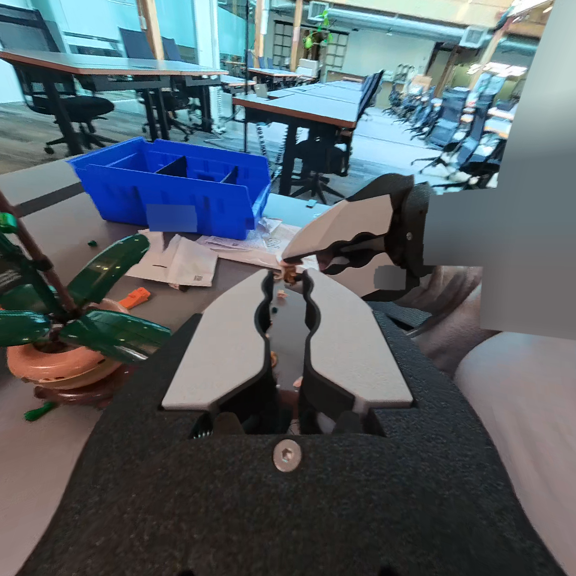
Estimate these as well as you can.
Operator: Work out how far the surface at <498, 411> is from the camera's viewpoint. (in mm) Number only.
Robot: 199
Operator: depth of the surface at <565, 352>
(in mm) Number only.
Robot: 187
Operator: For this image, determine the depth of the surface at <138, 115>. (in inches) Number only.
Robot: 156.5
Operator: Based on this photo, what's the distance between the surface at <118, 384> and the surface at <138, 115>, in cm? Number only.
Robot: 529.3
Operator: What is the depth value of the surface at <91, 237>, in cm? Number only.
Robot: 40.7
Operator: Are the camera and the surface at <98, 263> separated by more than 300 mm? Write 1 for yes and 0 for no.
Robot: 0
